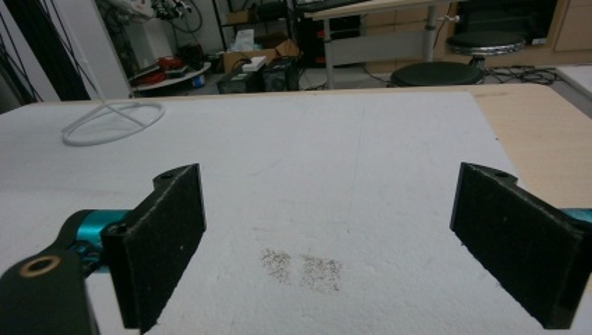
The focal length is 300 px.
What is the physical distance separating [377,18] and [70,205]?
2524mm

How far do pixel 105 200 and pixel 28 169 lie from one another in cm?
15.8

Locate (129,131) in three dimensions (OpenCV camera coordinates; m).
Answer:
(-0.222, -0.047, 0.402)

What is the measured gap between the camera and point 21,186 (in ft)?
1.049

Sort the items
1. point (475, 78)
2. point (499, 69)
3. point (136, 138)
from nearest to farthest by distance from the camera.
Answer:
point (136, 138), point (475, 78), point (499, 69)

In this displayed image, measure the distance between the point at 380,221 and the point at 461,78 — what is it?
102.1cm

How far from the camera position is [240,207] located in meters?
0.244

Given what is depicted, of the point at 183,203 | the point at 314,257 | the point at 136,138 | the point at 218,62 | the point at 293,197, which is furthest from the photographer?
the point at 218,62

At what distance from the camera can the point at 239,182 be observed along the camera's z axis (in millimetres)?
273

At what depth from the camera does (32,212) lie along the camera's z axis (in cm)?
27.5

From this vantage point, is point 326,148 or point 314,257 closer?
point 314,257

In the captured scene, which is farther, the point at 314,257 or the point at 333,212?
the point at 333,212

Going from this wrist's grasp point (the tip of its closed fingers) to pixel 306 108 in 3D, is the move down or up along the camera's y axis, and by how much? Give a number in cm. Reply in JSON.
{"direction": "up", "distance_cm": 8.3}

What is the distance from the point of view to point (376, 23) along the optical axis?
235.7cm

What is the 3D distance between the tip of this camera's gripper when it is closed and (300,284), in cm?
9.0

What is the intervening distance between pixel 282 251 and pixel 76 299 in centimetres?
15.6

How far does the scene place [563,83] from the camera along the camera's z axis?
6.609 ft

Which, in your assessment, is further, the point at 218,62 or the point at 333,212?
the point at 218,62

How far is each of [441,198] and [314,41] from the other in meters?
2.741

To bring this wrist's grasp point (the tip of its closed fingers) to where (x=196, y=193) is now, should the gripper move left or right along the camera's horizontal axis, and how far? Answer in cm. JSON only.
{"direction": "left", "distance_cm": 4.2}

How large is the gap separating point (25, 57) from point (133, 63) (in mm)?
1519

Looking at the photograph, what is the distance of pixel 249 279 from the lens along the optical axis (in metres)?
0.184

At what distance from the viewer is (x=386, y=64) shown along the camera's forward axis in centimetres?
245.2

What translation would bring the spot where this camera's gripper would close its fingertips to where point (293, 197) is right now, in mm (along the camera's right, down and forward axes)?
(-10, 18, 133)

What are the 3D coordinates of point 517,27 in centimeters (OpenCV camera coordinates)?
(155.7, -98.3, 211.5)

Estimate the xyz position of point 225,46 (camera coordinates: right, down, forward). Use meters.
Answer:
(-0.702, -1.202, 3.026)

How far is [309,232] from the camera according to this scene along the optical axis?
21.1 cm
